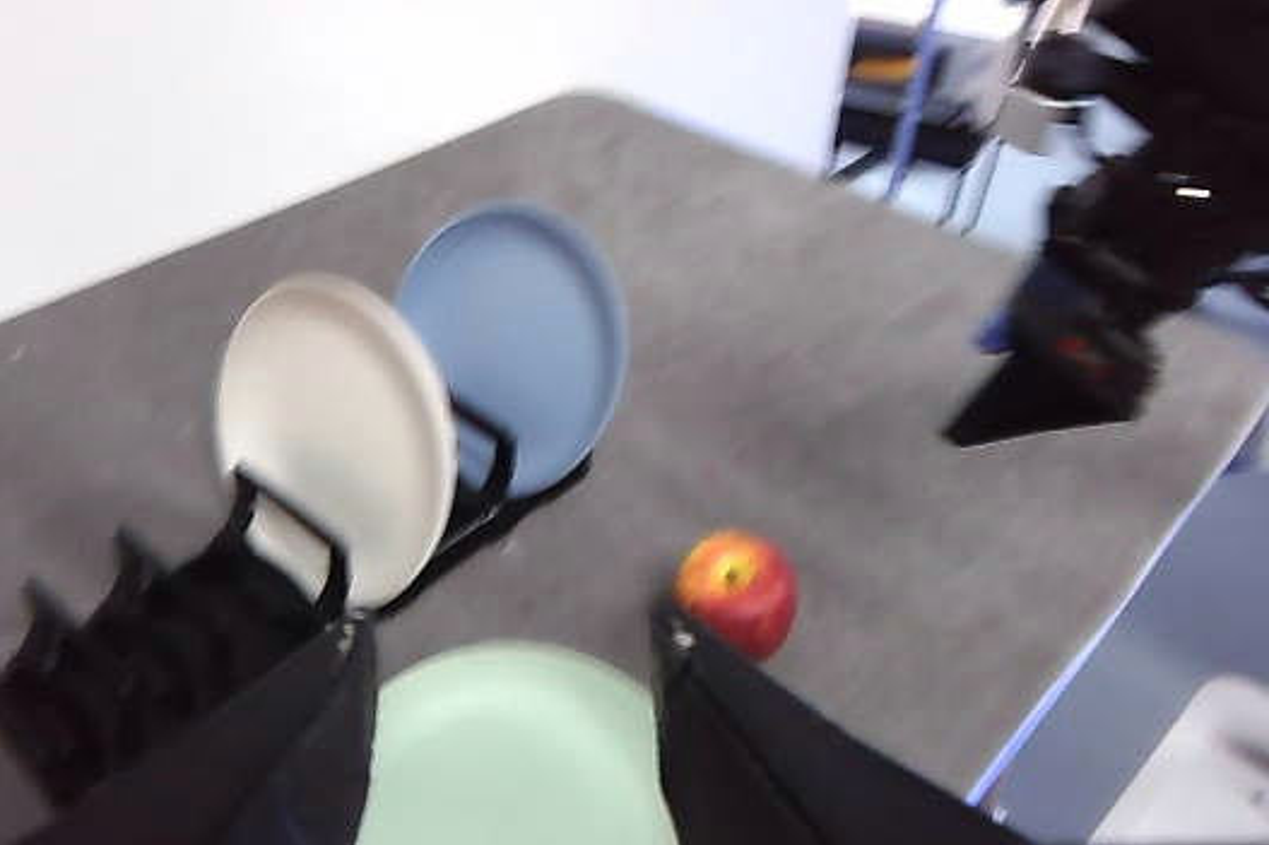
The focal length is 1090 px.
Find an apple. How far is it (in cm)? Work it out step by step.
Location: (735, 583)
Edge pixels: (692, 550), (791, 622)
Span in pixels = √((791 − 692)² + (622 − 550)²) = 122 px
Actual span ≈ 7.0 cm
Depth = focal length × actual span / span in pixels = 1090 × 7.0 / 122 = 62.5 cm
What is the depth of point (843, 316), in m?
0.93
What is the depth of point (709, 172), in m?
1.13
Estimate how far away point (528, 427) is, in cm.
72.9
